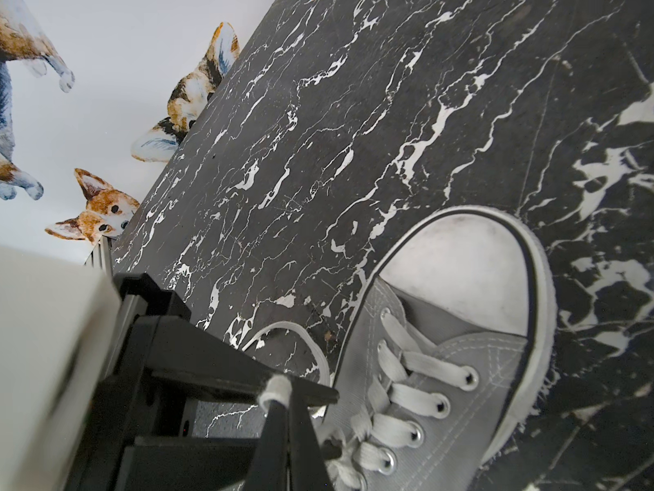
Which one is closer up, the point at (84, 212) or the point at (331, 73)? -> The point at (331, 73)
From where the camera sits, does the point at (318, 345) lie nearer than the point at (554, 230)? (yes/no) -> No
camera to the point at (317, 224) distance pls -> 10.0 in
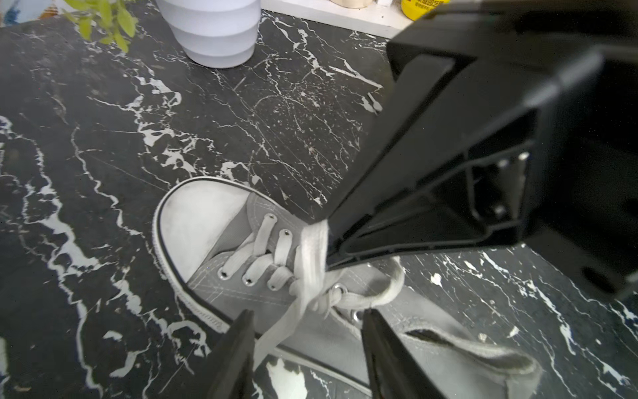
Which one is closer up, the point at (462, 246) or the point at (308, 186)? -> The point at (462, 246)
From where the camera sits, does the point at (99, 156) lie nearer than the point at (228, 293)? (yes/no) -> No
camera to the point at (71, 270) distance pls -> 6.3 in
